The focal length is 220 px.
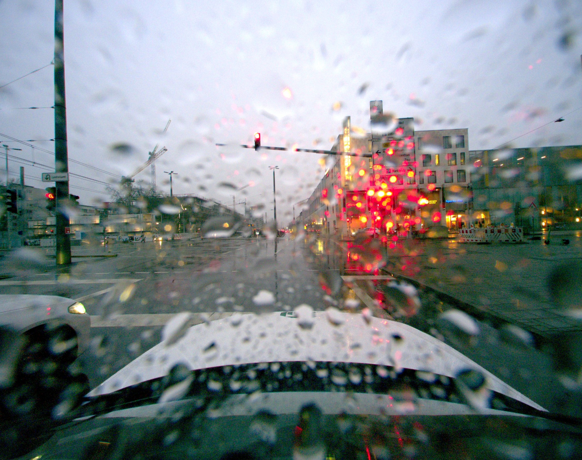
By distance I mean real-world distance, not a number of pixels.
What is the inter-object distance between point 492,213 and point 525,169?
155 ft

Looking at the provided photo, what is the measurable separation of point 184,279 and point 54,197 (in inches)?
353

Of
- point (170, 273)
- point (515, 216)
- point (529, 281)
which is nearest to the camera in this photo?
point (529, 281)

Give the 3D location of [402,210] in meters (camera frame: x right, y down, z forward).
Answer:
(23.69, -4.03, 47.84)

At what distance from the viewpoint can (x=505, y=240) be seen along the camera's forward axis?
14.7 m

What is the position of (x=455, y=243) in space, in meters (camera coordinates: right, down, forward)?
(12.51, 1.10, 16.94)

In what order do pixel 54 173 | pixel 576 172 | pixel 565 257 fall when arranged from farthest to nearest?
pixel 576 172, pixel 54 173, pixel 565 257

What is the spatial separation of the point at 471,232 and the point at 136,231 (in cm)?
7960

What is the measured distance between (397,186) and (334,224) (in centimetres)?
1760

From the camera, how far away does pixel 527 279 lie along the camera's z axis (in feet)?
17.6

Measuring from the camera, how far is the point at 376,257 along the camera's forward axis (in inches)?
427

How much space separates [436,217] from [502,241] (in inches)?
1439

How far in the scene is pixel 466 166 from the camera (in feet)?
31.1

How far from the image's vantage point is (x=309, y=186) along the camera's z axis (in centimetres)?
5619

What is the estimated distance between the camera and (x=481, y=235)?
55.6ft

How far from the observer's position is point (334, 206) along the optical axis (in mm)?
52710

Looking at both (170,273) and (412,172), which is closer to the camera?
(170,273)

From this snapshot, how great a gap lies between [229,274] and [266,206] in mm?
33030

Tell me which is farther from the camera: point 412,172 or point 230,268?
point 412,172

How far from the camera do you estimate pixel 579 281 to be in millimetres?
4894

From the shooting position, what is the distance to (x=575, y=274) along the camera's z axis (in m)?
5.57

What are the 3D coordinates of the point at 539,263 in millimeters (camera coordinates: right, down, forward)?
(7994, 1126, 7111)

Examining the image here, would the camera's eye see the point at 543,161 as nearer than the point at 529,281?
No
